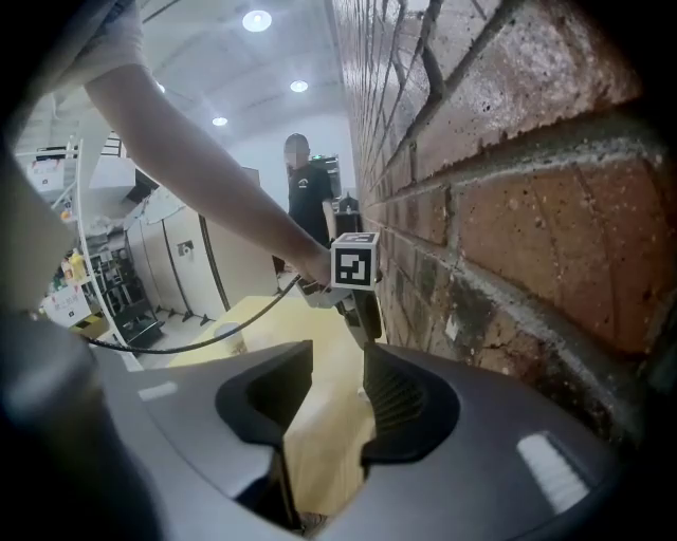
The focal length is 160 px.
Q1. In three-dimensional space, how far apart are the spot at pixel (x=321, y=217) and the spot at pixel (x=225, y=240)?
A1. 115.5 centimetres.

Q2. closer to camera: the spot at pixel (x=237, y=229) or the spot at pixel (x=321, y=217)?
A2. The spot at pixel (x=237, y=229).

Q3. From the camera's point of view, which is nearer: the spot at pixel (x=216, y=356) or the spot at pixel (x=231, y=235)?
A3. The spot at pixel (x=216, y=356).

Q4. So how far is the spot at pixel (x=231, y=235) from the spot at pixel (x=291, y=362)?
A4. 194.6 centimetres.

Q5. Which sits further from the lens, the spot at pixel (x=225, y=240) or the spot at pixel (x=378, y=365)?
A5. The spot at pixel (x=225, y=240).

Q6. What depth would a depth sensor at the camera report for the spot at pixel (x=291, y=362)?
A6. 8.2 centimetres.

